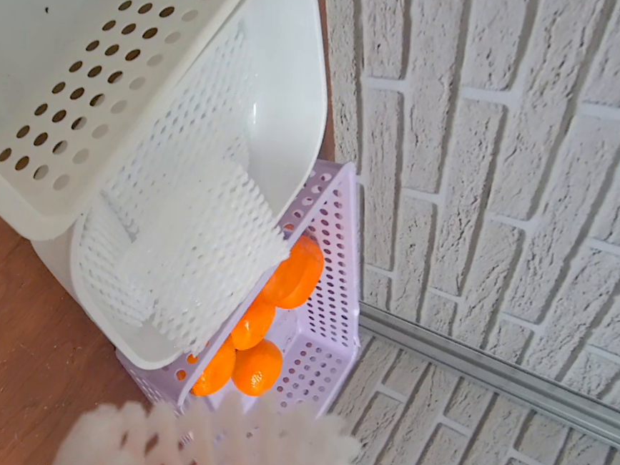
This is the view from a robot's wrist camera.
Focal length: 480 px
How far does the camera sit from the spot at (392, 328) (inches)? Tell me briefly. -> Its depth is about 32.9 in.
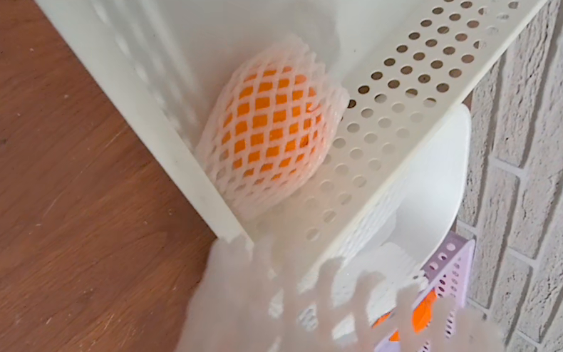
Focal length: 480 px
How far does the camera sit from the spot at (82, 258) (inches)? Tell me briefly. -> Its depth is about 10.7 in.
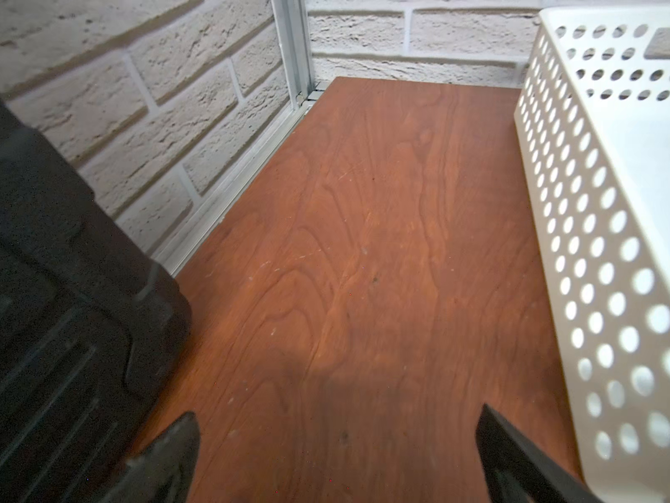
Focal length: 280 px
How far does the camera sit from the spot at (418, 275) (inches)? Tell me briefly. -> Its depth is about 7.7 in.
